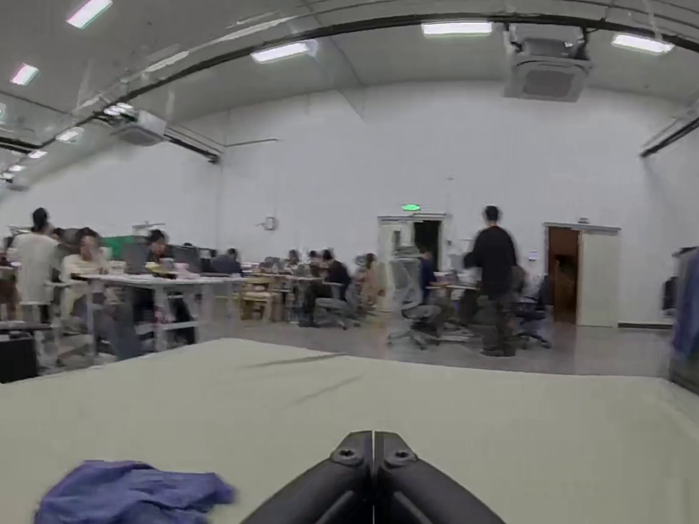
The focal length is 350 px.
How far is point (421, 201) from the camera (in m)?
7.280
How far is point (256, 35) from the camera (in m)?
5.092
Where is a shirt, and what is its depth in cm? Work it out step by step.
Pixel: (492, 253)
Endpoints: (477, 234), (511, 287)
Span in the image = √((511 − 477)² + (287 − 234)²) = 63 px
Real span ≈ 68.2 cm
Depth = focal length × real span / span in the image = 350 × 68.2 / 63 = 378.9 cm
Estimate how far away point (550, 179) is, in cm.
650.5
